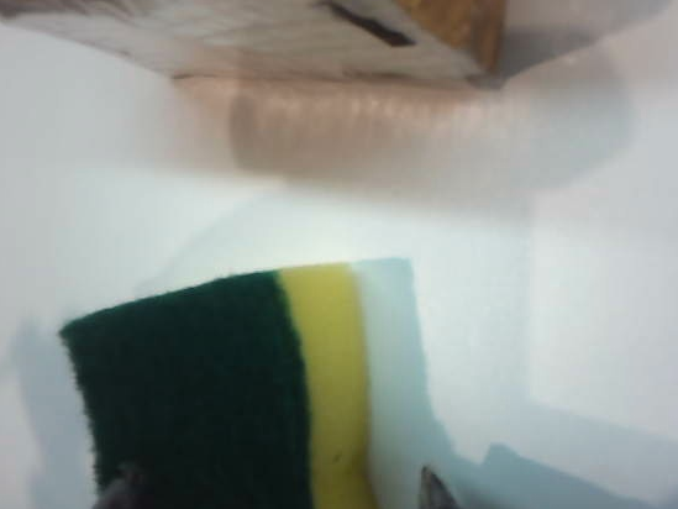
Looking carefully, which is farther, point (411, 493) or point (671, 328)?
point (411, 493)

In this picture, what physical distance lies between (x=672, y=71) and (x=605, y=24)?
0.046 feet

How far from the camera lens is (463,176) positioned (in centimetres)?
11.4

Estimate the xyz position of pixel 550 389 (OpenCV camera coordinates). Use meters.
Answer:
(0.039, 0.025, 0.105)

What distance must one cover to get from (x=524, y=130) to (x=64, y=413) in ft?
0.620

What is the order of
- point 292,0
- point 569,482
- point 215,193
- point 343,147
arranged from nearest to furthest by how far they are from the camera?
1. point 292,0
2. point 569,482
3. point 343,147
4. point 215,193

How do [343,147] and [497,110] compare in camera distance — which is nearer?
[497,110]

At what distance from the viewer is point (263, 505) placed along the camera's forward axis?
0.370 feet

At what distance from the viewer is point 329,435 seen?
0.376 ft

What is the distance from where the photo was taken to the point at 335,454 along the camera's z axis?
11.7 centimetres

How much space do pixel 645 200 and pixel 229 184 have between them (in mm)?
102

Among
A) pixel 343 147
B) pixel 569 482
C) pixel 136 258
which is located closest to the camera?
pixel 569 482

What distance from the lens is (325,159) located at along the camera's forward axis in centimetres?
13.5

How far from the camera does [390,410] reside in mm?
126

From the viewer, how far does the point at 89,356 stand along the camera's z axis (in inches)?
5.63

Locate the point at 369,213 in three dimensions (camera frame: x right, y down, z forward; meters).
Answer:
(0.007, -0.009, 0.128)

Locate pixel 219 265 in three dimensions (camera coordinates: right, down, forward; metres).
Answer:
(-0.034, 0.003, 0.158)

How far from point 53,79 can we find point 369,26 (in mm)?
167

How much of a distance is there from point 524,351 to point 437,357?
0.061 feet

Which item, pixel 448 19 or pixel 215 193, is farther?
pixel 215 193

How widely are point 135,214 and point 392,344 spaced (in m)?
0.101

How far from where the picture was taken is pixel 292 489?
0.109 metres

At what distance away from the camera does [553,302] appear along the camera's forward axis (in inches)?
4.11
